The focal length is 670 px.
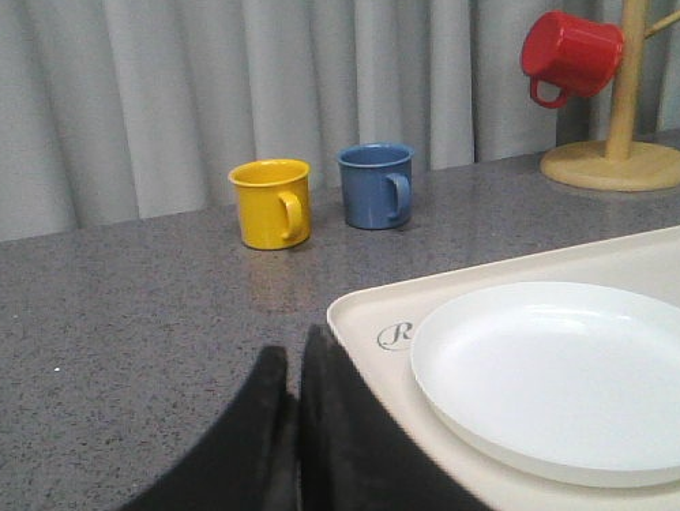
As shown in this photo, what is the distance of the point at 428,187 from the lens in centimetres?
76.0

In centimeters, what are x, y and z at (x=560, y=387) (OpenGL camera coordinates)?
(12.8, -7.7, -40.1)

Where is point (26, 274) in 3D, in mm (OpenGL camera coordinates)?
(-295, -18, -619)

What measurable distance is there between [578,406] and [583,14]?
1.942 feet

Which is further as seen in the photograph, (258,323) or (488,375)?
(258,323)

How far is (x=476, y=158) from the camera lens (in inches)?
33.04

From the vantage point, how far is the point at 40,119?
666mm

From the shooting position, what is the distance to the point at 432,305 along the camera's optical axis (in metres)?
0.502

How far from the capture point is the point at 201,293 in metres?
0.555

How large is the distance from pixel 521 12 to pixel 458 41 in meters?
0.086

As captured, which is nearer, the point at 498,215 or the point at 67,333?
the point at 67,333

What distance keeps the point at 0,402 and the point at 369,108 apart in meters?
0.490

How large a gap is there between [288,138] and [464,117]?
0.213 metres

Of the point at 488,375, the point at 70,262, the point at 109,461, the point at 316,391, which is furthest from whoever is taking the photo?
the point at 70,262

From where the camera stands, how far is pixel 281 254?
2.031ft

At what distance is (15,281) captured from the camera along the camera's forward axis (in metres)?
0.604

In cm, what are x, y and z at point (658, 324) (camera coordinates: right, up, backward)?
(20.0, -4.3, -43.5)

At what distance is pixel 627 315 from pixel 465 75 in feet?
1.349

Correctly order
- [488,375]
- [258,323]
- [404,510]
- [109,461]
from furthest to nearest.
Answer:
1. [258,323]
2. [488,375]
3. [109,461]
4. [404,510]

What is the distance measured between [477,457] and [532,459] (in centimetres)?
3.1

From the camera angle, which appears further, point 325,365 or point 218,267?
point 218,267

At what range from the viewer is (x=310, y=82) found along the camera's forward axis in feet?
2.417

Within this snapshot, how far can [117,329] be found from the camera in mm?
511
